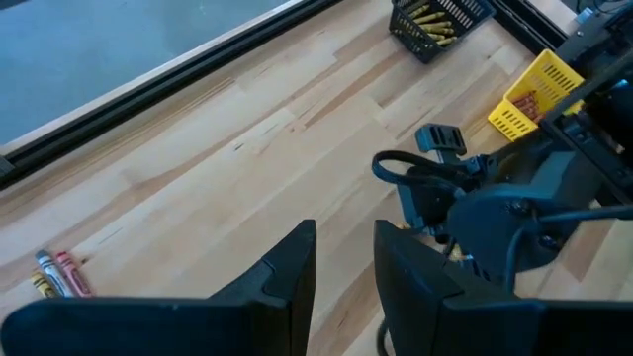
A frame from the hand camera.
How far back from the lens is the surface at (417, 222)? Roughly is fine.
272 millimetres

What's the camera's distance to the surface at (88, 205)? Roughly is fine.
336 millimetres

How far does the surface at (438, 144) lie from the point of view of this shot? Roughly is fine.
340 millimetres

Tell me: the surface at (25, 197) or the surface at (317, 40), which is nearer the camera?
the surface at (25, 197)

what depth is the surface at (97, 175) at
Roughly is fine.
348 millimetres

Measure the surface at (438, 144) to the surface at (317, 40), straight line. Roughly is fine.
258 millimetres

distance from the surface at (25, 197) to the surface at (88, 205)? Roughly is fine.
60 millimetres

